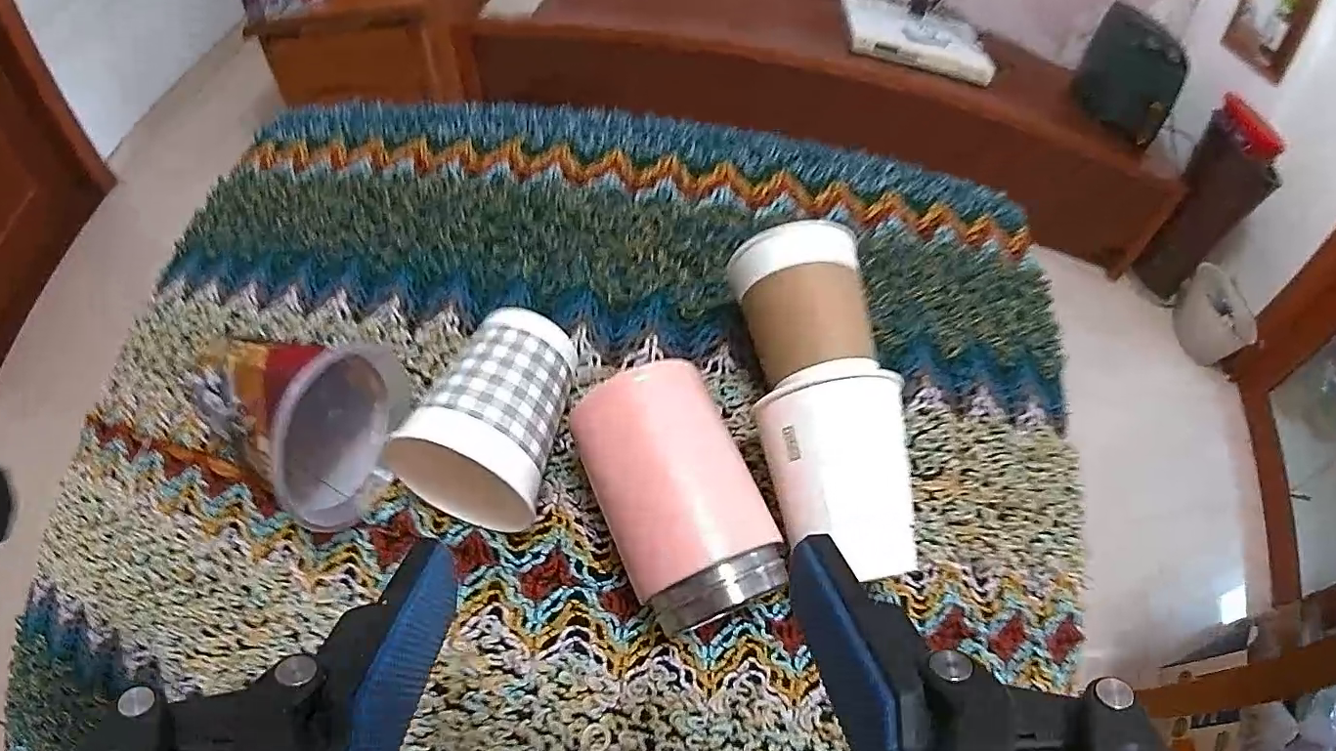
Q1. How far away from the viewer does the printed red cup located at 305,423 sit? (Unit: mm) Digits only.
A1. 232

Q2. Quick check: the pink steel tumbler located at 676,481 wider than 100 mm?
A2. no

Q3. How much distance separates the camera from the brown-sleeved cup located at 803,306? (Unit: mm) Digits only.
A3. 266

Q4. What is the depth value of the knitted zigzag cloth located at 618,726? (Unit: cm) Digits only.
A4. 23.2

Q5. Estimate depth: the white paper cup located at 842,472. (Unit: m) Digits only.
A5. 0.227

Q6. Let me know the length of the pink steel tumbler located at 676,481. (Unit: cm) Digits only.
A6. 10.3

